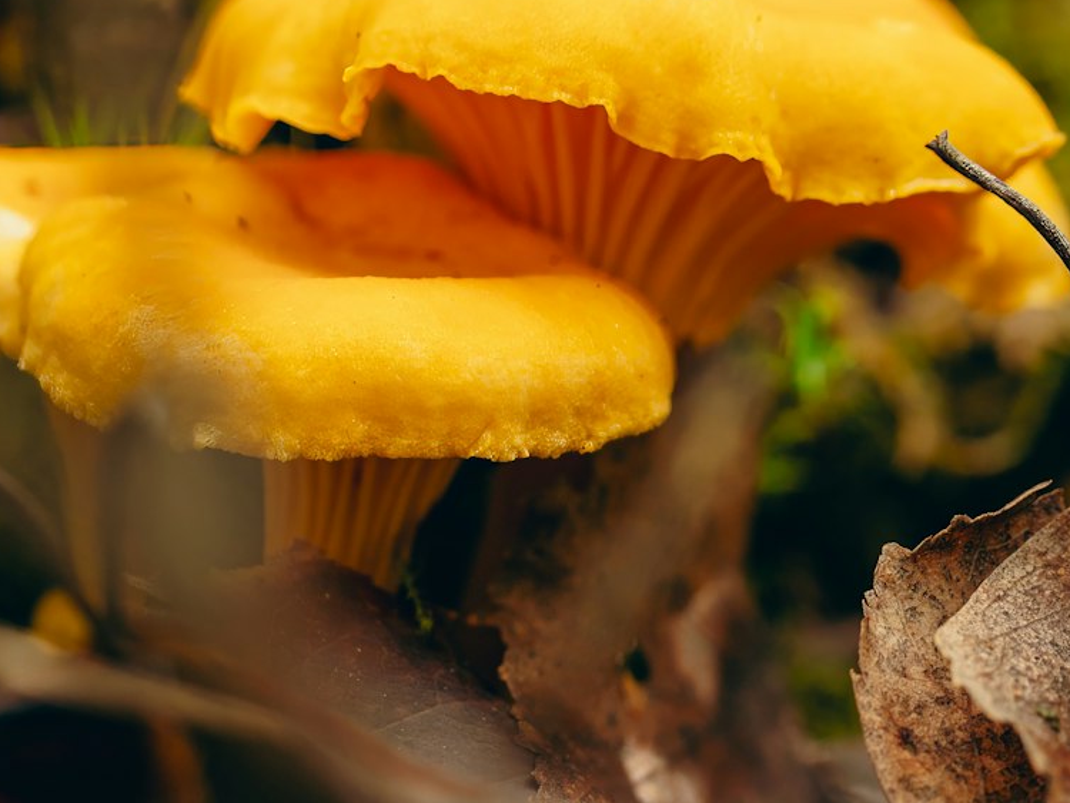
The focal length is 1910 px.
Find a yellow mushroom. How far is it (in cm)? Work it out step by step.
Location: (648, 97)
Edge pixels: (207, 37), (1052, 151)
Size in the image = √((1052 - 207)² + (151 - 37)²) = 853 px
Real size ≈ 5.9 cm
Distance from the camera = focal length · real size / size in the image = 1910 · 5.9 / 853 = 13.2 cm
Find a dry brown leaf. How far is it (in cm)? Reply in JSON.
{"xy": [943, 728], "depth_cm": 11.7}
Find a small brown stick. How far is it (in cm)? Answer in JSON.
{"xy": [1053, 243], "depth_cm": 12.3}
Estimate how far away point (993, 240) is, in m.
0.149
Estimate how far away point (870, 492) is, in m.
0.191
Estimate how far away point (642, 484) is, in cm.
15.1
